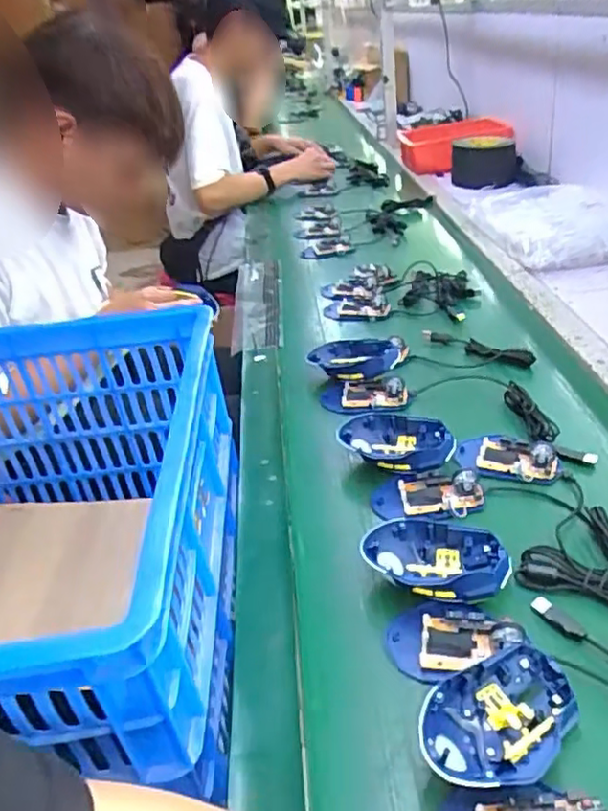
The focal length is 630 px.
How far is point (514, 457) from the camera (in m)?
0.66
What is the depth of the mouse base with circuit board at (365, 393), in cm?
79.0
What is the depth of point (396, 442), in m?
0.66
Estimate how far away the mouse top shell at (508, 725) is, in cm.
41.7
